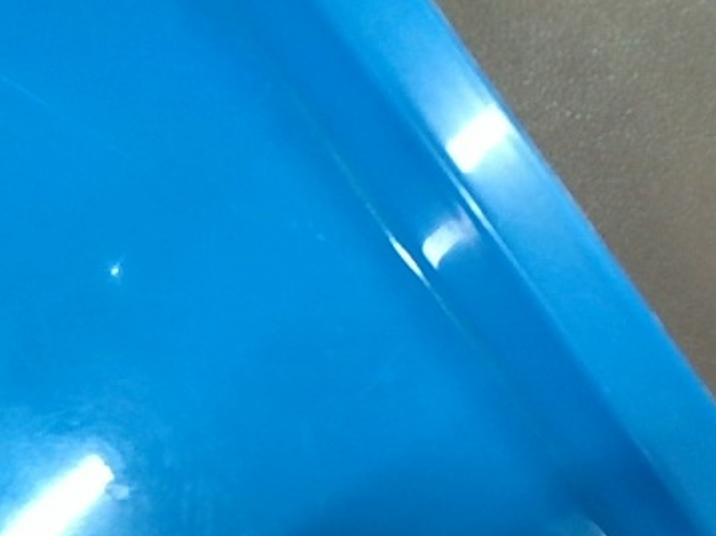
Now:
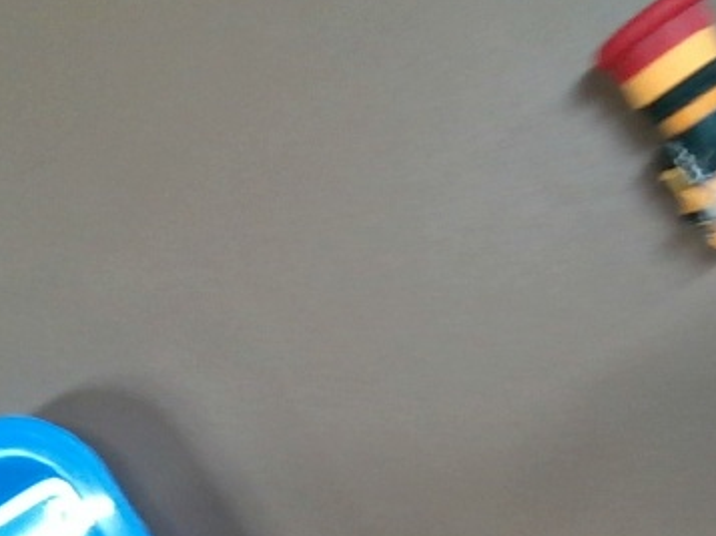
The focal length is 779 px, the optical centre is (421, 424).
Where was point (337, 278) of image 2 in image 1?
out of view
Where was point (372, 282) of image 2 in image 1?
out of view
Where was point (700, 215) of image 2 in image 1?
out of view
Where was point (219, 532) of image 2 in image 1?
out of view
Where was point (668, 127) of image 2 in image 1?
out of view
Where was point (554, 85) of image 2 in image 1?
out of view
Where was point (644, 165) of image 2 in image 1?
out of view
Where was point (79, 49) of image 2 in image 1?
out of view
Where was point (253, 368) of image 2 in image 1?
out of view
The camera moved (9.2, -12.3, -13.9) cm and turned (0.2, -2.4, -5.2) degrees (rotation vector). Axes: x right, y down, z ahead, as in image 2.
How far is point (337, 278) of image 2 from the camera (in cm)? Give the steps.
Same point in image 1: out of view, so can't triangulate
Estimated depth ≈ 27.4 cm
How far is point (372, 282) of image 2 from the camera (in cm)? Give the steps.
Same point in image 1: out of view, so can't triangulate
Estimated depth ≈ 27.3 cm
